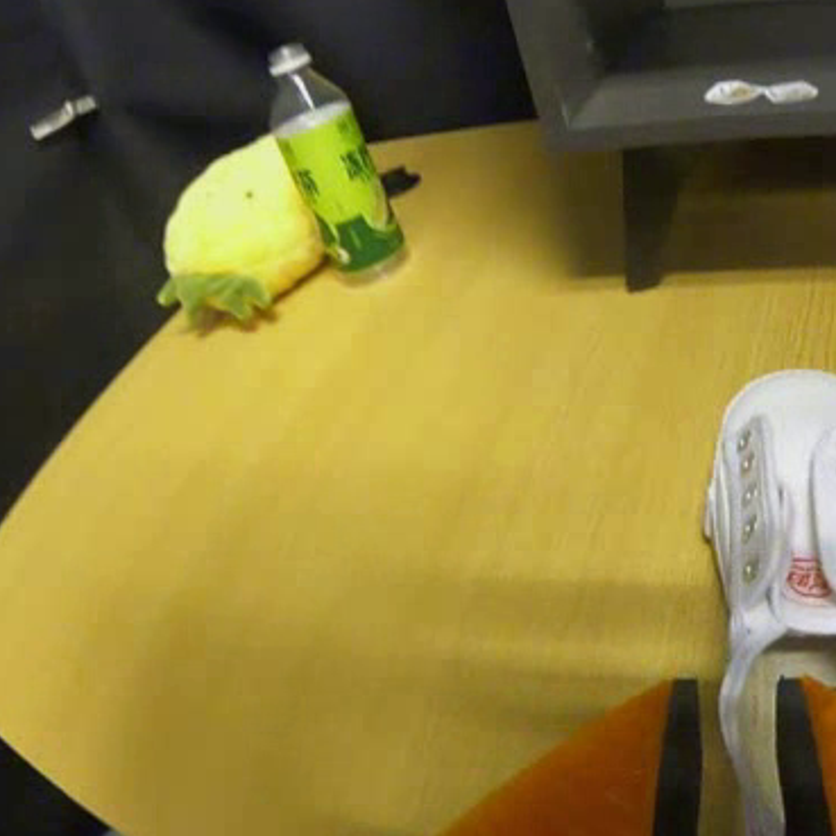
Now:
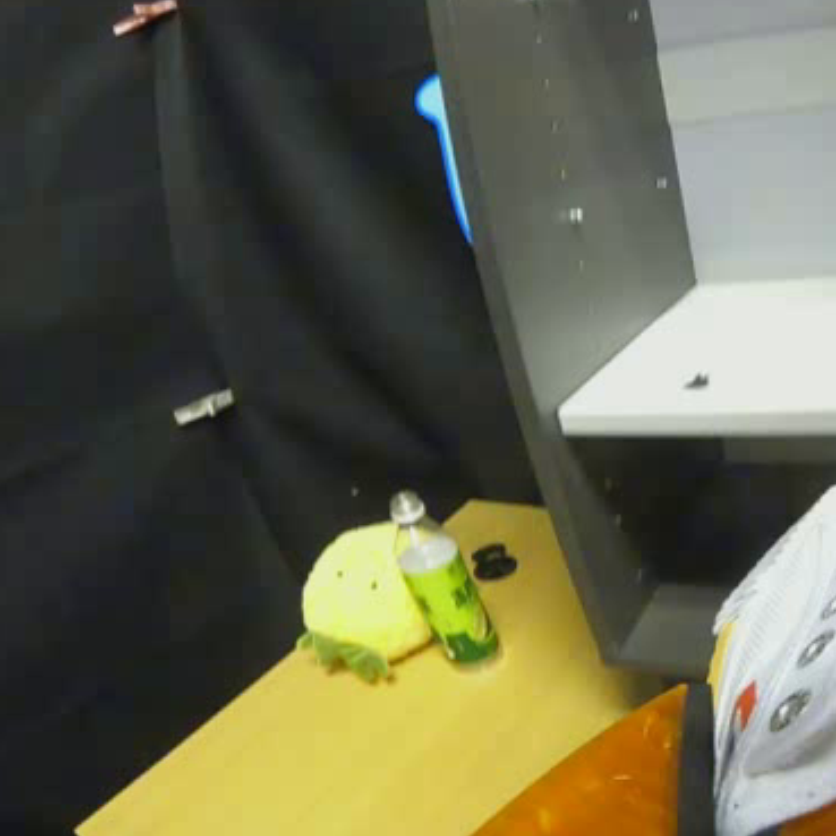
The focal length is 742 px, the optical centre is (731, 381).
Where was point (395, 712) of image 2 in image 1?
[276, 355]
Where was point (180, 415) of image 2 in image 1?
[37, 131]
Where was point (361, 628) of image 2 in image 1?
[233, 249]
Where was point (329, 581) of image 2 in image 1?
[195, 206]
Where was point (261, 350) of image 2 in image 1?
[125, 44]
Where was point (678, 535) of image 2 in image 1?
[621, 62]
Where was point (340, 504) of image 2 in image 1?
hidden
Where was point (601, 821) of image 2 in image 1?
on the gripper
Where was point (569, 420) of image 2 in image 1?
out of view
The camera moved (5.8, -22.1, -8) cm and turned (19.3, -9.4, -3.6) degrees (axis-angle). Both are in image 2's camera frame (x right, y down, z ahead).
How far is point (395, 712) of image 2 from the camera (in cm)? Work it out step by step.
In image 1: (276, 355)
Lens distortion: too large to triangulate
Estimated depth ≈ 56.3 cm
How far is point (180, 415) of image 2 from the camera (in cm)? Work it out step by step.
In image 1: (37, 131)
Lens distortion: too large to triangulate
Estimated depth ≈ 85.3 cm
